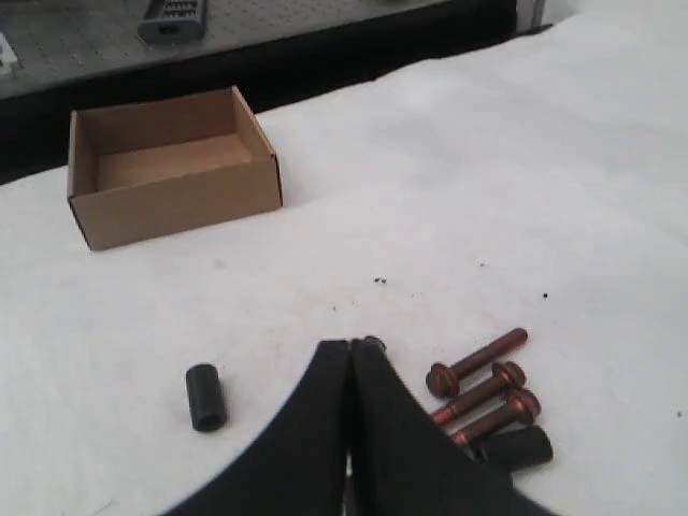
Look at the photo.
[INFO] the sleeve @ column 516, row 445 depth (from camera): 25.1 centimetres.
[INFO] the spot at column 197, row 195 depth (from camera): 38.7 centimetres.
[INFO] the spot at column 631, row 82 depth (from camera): 62.2 centimetres.
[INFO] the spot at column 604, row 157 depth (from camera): 49.0 centimetres.
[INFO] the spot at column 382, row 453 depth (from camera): 7.4 centimetres.
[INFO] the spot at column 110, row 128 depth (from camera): 46.7 centimetres.
